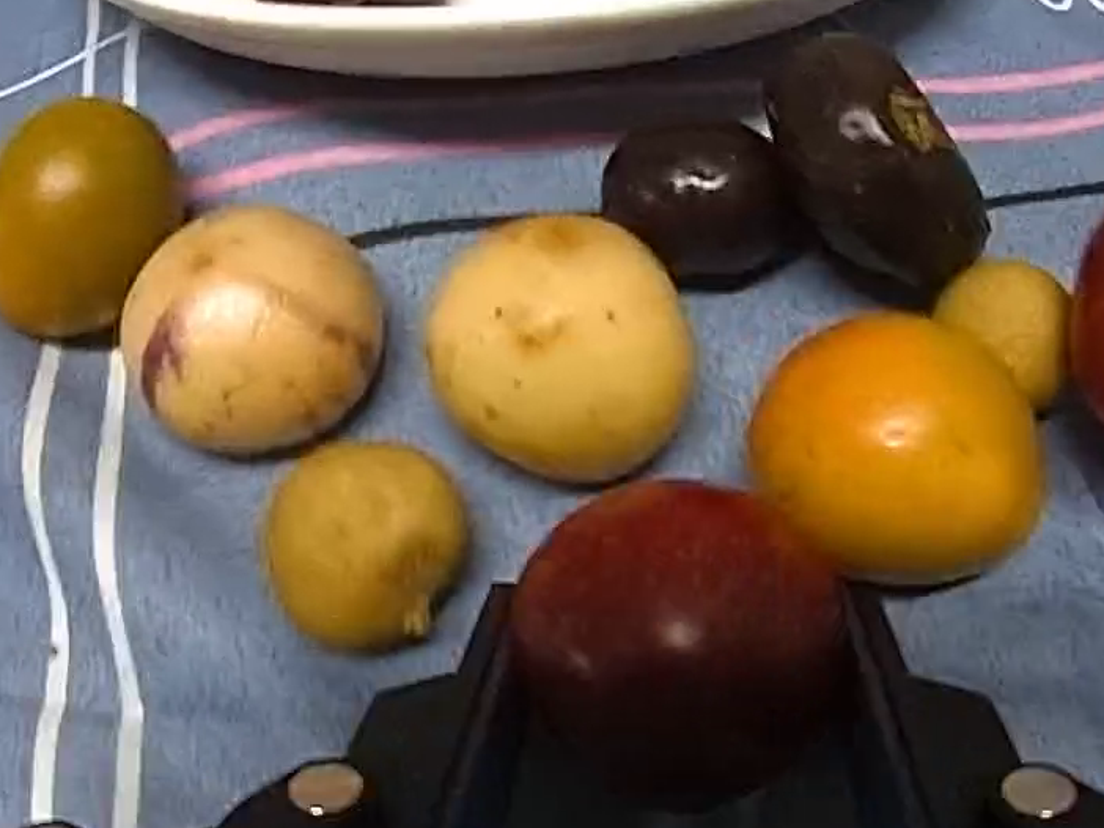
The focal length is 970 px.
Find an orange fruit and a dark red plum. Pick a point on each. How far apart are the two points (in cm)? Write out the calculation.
Orange fruit: pixel (895, 447), depth ≈ 11.5 cm
Dark red plum: pixel (683, 635), depth ≈ 9.6 cm
Gap in the image plane ≈ 3.1 cm
Depth gap = 11.5 - 9.6 = 1.9 cm
Distance = √(gap in the image plane² + depth gap²) = √(3.1² + 1.9²) = 3.6 cm
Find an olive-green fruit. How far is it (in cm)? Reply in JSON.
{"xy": [77, 214], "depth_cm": 13.2}
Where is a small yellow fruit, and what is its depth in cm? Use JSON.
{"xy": [365, 542], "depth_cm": 11.4}
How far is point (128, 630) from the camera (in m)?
0.12
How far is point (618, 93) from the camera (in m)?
0.19
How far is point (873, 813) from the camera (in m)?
0.09
